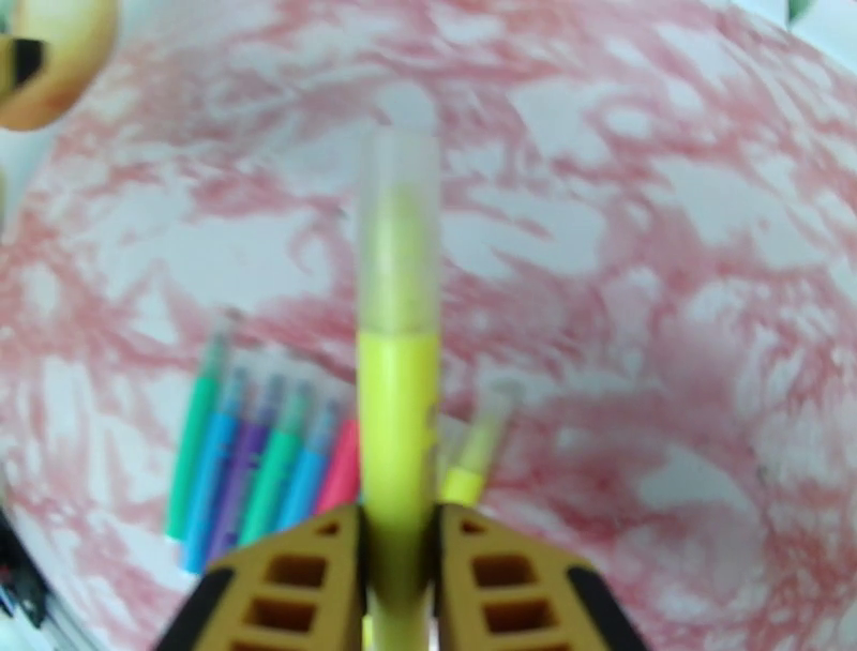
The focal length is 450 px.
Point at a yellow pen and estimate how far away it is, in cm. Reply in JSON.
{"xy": [400, 201], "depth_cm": 7.3}
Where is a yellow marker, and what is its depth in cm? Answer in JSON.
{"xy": [468, 471], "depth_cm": 17.6}
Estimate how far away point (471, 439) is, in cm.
18.8
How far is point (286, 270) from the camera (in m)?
0.24
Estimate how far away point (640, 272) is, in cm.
19.5
